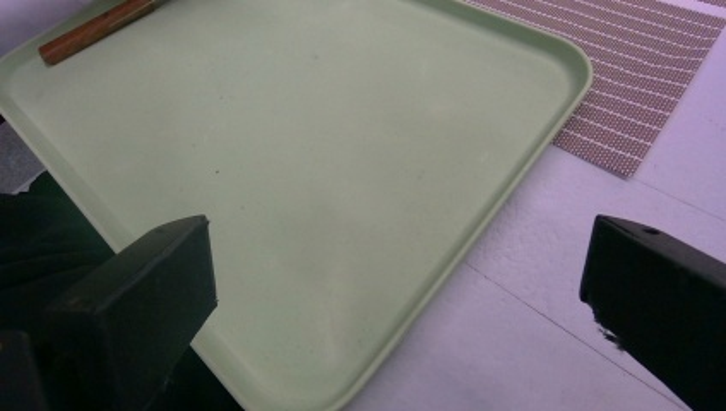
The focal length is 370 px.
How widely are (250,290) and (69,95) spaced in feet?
0.76

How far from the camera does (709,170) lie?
192 mm

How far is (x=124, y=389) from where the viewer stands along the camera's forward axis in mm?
58

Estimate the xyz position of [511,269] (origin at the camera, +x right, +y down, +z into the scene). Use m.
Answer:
(0.072, 0.031, 0.179)

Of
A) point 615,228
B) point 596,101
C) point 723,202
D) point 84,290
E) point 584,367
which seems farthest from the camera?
point 596,101

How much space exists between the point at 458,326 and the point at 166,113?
9.22 inches

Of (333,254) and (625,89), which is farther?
(625,89)

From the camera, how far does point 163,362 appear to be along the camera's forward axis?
0.07 m

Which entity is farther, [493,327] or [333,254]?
[333,254]

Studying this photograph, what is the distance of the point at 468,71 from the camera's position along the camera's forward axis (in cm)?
24.1

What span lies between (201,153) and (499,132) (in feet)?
0.60

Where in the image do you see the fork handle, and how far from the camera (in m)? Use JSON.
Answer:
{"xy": [95, 29], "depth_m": 0.309}

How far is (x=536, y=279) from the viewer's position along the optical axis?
0.18m

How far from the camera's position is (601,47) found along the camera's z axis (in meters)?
0.24

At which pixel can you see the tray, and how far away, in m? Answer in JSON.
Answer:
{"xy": [343, 172], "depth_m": 0.216}

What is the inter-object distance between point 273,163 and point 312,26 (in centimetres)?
12.8

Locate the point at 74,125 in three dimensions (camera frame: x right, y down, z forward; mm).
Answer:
(-207, -57, 265)

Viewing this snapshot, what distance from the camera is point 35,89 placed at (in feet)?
0.95

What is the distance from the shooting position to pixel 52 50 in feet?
0.98
